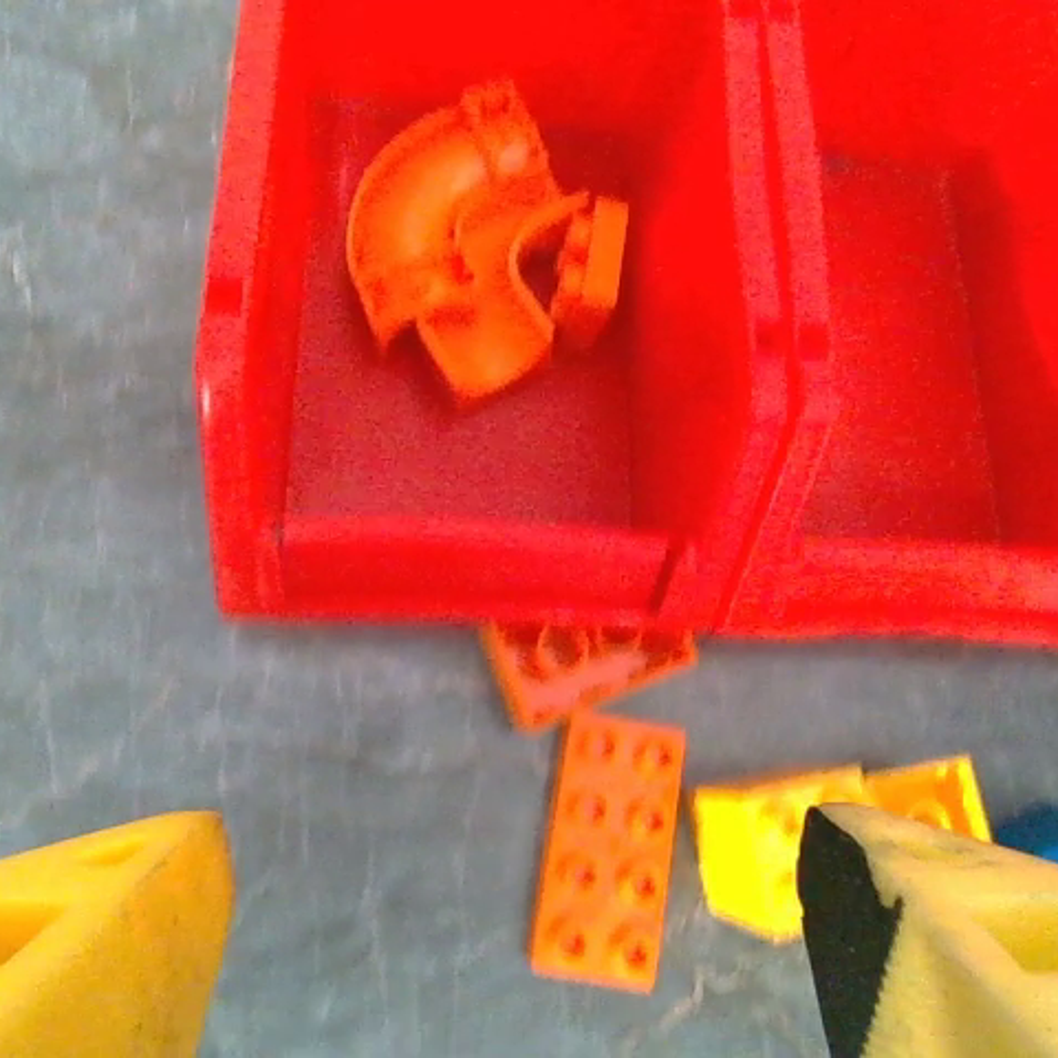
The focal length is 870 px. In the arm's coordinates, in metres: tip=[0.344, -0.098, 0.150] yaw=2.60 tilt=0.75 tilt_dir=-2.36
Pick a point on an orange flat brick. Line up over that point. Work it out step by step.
Orange flat brick: at (609, 849)
Going straight down, the gripper lands at: (395, 806)
Offset right in the picture ≈ 0.052 m
Offset up in the picture ≈ -0.012 m
Picture right, in the arm's axes = (cos(yaw), sin(yaw)) = (cos(2.60), sin(2.60)) = (-0.857, 0.516)
Picture up, in the arm's axes = (-sin(yaw), cos(yaw)) = (-0.516, -0.857)
Move = offset right × picture right + offset up × picture up = 0.052 × (-0.857, 0.516) + (-0.012) × (-0.516, -0.857) = (-0.038, 0.037) m
Goal = tip + move = (0.344, -0.098) + (-0.038, 0.037) = (0.306, -0.061) m
Distance to move = √((-0.038)² + 0.037²) = 0.053 m
Lined up before the move (within 0.02 m)? 0.053 ≥ 0.02, so no
